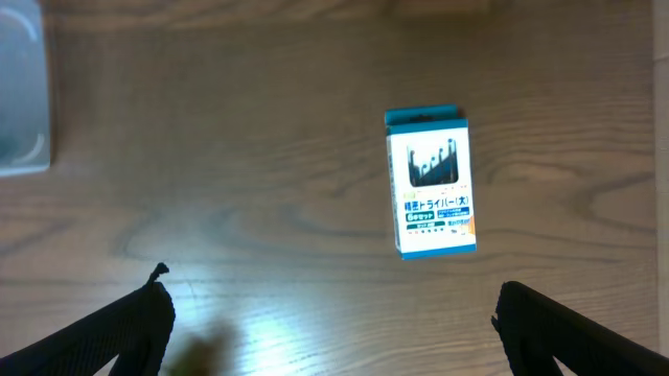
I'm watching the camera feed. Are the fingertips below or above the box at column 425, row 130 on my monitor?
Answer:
below
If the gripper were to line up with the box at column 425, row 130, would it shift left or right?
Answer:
right
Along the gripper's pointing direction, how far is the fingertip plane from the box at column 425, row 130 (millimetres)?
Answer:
249
